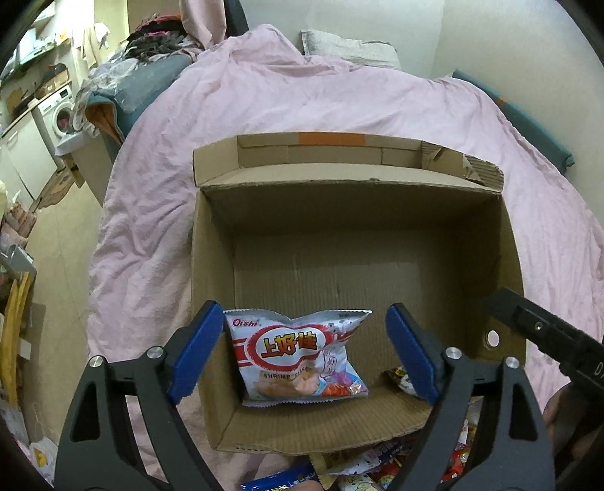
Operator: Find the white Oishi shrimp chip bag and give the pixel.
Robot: (298, 359)
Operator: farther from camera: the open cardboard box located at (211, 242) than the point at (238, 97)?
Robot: No.
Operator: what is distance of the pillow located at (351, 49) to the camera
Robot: 1.008 m.
